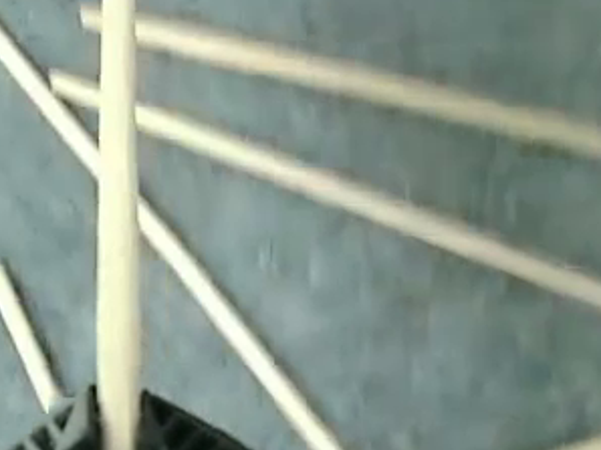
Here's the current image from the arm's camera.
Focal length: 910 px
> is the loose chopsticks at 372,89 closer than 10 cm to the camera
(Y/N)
N
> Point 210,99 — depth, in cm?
28.0 cm
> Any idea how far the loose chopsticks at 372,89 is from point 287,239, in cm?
5.1 cm
